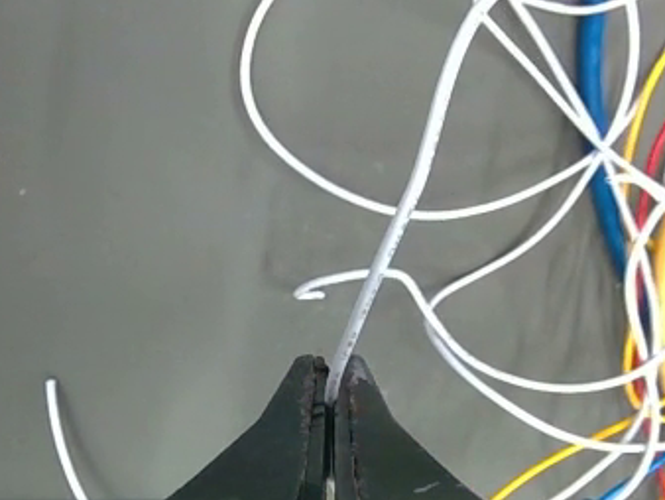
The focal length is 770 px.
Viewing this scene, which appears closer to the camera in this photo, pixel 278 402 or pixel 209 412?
pixel 278 402

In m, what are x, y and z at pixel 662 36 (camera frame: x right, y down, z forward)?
(0.090, -0.058, 0.212)

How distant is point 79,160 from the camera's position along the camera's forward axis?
16.7cm

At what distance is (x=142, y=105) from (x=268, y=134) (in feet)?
0.095

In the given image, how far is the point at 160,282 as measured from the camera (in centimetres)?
17.6

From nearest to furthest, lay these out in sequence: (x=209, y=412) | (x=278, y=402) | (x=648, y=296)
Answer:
(x=278, y=402), (x=209, y=412), (x=648, y=296)

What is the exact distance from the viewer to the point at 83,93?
16.6 cm

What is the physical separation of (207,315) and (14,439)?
51 millimetres

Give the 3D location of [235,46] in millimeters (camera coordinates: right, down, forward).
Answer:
(-22, -46, 175)

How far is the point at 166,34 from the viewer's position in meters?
0.170

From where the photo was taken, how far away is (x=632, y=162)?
21.2cm

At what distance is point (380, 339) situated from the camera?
0.195m

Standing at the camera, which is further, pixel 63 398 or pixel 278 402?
pixel 63 398

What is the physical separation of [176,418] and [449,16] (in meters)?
0.118

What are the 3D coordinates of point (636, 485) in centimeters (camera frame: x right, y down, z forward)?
(8.5, 6.6, 21.3)

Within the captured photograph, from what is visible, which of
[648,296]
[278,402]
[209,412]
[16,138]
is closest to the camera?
[278,402]

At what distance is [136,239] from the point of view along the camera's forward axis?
0.568 feet

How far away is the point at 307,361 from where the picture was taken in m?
0.143

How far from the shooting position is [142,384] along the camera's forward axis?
0.177 m

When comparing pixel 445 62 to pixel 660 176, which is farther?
pixel 660 176

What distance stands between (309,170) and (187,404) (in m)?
0.063

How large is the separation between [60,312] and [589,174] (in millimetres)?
137

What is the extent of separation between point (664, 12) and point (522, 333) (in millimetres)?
96
